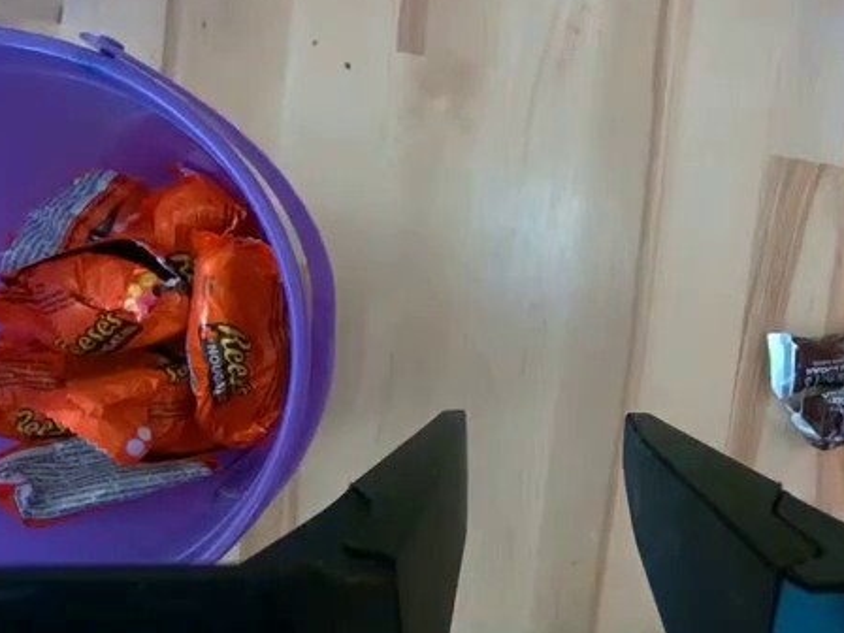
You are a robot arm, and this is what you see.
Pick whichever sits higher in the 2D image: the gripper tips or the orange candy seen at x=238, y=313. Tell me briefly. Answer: The orange candy seen at x=238, y=313 is higher in the 2D image.
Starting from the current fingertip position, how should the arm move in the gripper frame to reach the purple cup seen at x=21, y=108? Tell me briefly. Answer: Should be 140 mm to the left, 56 mm up and 79 mm forward.
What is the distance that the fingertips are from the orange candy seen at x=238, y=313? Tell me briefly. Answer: My estimate: 124 mm.
